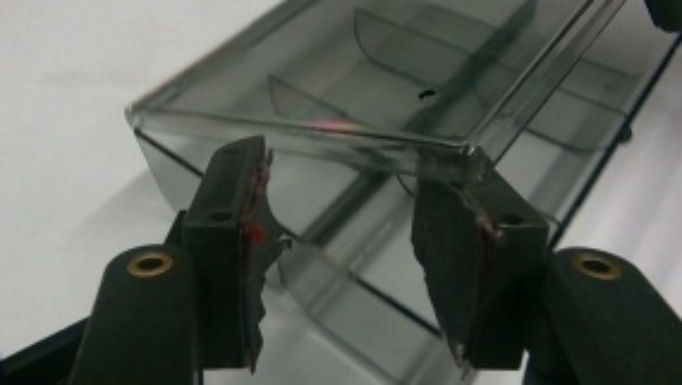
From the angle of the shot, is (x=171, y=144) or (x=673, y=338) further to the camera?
(x=171, y=144)

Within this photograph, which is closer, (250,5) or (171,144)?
(171,144)

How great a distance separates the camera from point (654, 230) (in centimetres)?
19.1

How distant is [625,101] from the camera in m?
0.229

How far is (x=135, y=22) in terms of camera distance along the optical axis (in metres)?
0.282

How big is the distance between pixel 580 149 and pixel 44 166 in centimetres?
22.1

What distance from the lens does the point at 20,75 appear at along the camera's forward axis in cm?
25.4

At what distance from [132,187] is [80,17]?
147mm

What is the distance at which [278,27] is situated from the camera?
0.642 feet

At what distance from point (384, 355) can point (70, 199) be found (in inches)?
5.45

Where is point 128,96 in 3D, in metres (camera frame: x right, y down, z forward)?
(-0.103, -0.046, 0.241)

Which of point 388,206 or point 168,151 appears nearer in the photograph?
point 168,151

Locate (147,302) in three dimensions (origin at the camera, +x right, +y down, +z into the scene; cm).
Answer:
(-2.3, 1.3, 5.9)

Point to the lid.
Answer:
(410, 10)

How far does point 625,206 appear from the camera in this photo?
0.649 ft

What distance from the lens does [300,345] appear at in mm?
165

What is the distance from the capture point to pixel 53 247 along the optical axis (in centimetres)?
18.7

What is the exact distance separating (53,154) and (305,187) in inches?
4.51
